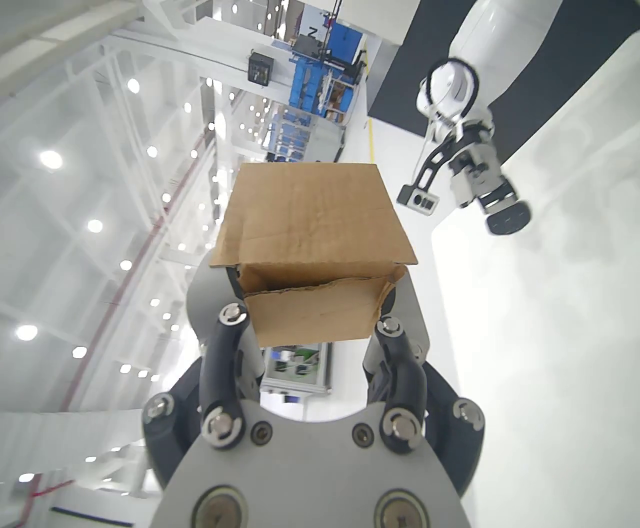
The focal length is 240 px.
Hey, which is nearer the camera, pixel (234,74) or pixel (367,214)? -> Pixel (367,214)
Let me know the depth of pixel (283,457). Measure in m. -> ~0.05 m
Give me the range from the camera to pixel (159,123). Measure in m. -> ~6.67 m
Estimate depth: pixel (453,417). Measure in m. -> ~0.07 m
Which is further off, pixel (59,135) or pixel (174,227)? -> Pixel (174,227)
